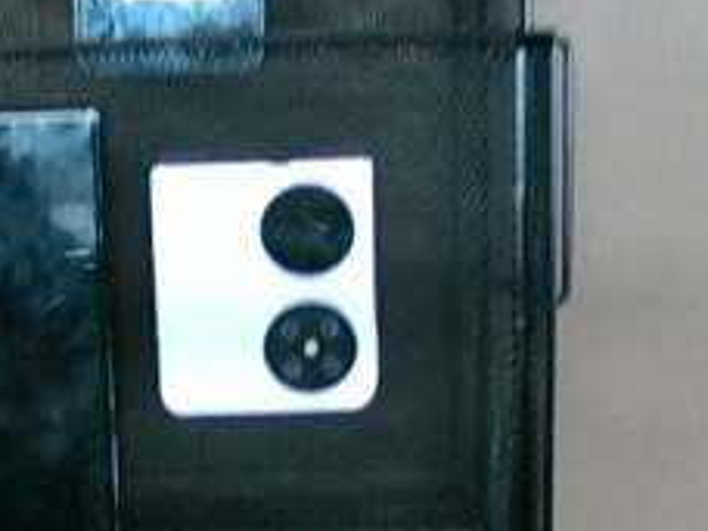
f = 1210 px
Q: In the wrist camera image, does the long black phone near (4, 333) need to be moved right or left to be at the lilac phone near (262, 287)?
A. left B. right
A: B. right
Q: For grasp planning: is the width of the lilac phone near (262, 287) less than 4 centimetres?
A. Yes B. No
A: B. No
